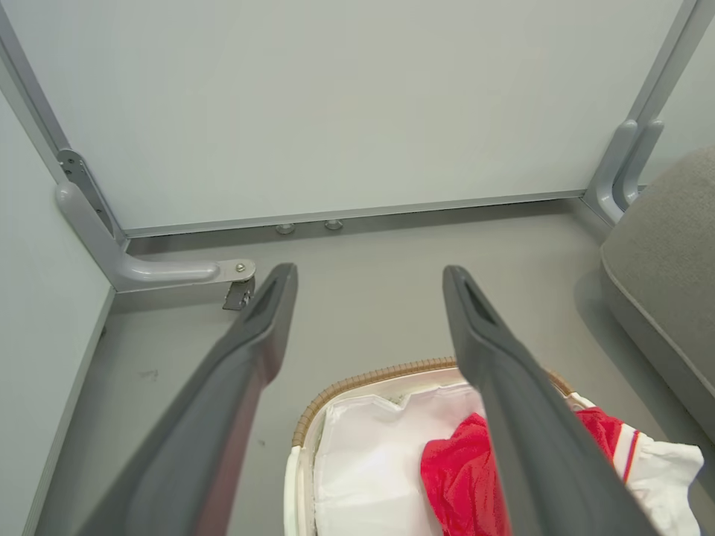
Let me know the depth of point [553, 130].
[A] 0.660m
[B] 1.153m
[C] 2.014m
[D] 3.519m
A

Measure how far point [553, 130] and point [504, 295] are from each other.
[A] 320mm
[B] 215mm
A

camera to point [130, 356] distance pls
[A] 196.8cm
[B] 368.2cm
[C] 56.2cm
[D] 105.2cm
C

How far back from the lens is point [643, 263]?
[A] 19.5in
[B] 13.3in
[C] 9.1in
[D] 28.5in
A

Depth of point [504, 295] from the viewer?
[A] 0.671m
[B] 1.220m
A

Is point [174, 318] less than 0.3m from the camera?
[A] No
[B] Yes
A

